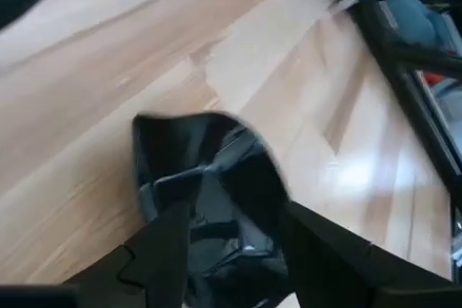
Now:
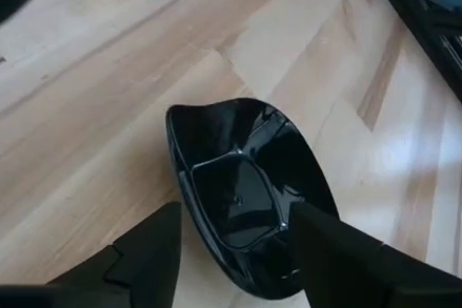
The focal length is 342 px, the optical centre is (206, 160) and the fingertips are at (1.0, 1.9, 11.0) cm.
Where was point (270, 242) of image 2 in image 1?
[232, 267]
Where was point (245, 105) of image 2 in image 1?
[217, 120]
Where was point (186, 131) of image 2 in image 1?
[153, 142]
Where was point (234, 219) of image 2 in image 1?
[196, 240]
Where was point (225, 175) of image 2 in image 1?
[191, 192]
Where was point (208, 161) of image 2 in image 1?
[174, 175]
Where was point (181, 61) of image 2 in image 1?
[153, 65]
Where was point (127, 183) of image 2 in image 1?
[82, 195]
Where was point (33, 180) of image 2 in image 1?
out of view
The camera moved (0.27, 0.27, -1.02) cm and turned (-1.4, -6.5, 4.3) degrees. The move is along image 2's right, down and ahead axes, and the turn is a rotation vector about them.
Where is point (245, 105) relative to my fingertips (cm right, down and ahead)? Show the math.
Same point in image 1: (217, 120)
Lens distortion: small
With the camera's turn undone = (217, 120) rotated by (1.4, 6.5, -4.3) degrees = (253, 109)
Disparity in x = 253 - 245 = 8 px, too small to triangulate
Estimated depth ~ 16.7 cm
Right of the camera = (x - centre x) * depth / focal length = (245 - 206) * 16.7 / 342 = 1.9 cm
Down from the camera = (y - centre y) * depth / focal length = (105 - 160) * 16.7 / 342 = -2.7 cm
Offset = (right, down, depth) - fingertips = (1.9, -2.7, 16.7) - (1.0, 1.9, 11.0) = (0.9, -4.6, 5.7) cm
Between the fingers? no
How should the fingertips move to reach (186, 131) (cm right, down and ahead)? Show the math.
Same point in image 1: (153, 142)
Lens distortion: small
With the camera's turn undone = (153, 142) rotated by (1.4, 6.5, -4.3) degrees = (191, 136)
Disparity in x = 191 - 186 = 5 px, too small to triangulate
Estimated depth ~ 15.0 cm
Right of the camera = (x - centre x) * depth / focal length = (186 - 206) * 15.0 / 342 = -0.9 cm
Down from the camera = (y - centre y) * depth / focal length = (131 - 160) * 15.0 / 342 = -1.3 cm
Offset = (right, down, depth) - fingertips = (-0.9, -1.3, 15.0) - (1.0, 1.9, 11.0) = (-1.9, -3.2, 4.0) cm
Between the fingers? no
